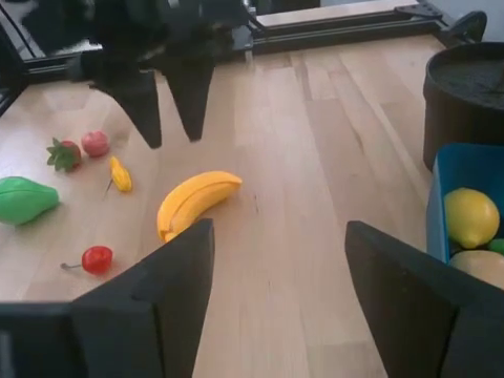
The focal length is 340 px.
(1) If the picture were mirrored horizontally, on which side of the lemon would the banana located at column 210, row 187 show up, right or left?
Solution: right
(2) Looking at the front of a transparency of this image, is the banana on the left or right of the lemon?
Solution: left
